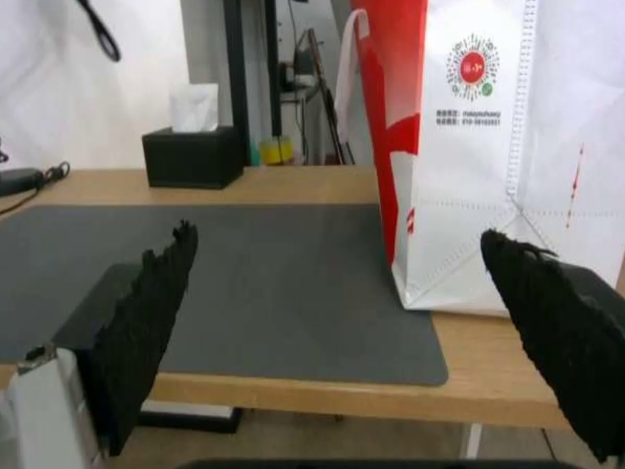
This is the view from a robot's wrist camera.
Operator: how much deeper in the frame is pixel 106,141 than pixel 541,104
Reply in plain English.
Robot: The range offset of pixel 106,141 beyond pixel 541,104 is 66.6 centimetres.
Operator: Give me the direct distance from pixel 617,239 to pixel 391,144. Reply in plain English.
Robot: Measured point to point, pixel 617,239 and pixel 391,144 are 23.3 centimetres apart.
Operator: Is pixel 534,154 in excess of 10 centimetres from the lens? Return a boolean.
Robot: true
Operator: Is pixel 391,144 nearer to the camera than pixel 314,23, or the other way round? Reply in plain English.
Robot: Pixel 314,23 and pixel 391,144 differ in depth, and the closer of them is pixel 391,144.
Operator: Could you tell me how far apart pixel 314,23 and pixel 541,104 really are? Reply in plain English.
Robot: The direct distance between pixel 314,23 and pixel 541,104 works out to 282.0 centimetres.
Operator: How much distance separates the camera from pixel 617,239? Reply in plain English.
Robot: Pixel 617,239 appears at a camera distance of 33.6 centimetres.
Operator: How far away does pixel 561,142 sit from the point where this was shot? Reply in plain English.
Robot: Measured from the camera, pixel 561,142 is 31.8 centimetres away.
